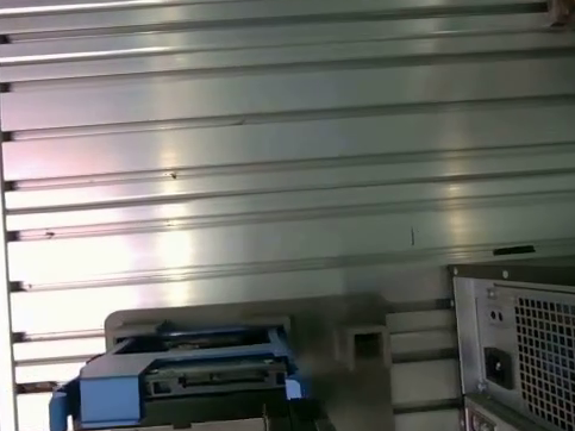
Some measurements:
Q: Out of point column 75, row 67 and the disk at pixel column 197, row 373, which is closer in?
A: disk at pixel column 197, row 373
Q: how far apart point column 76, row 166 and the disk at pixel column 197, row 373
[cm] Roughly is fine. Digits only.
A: 23
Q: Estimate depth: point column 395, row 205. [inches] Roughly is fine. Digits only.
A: 15
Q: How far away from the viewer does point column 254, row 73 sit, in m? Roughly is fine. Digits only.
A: 0.39
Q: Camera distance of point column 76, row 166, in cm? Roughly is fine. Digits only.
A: 37
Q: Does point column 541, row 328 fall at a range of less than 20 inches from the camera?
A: Yes.
